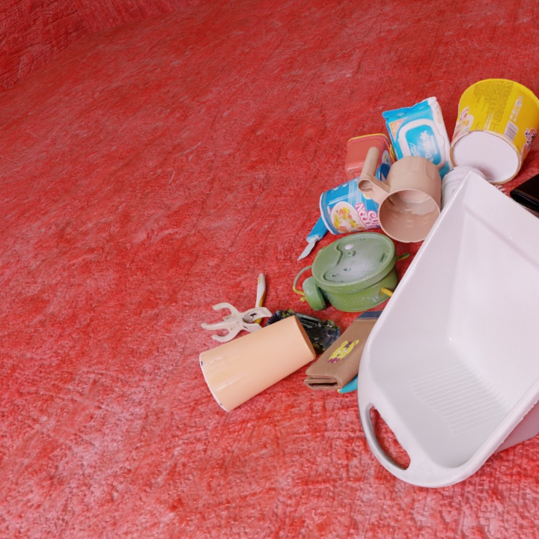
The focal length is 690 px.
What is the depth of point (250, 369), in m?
0.78
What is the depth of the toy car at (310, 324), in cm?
88.3
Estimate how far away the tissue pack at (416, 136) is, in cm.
109.5
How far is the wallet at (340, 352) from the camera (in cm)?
81.1
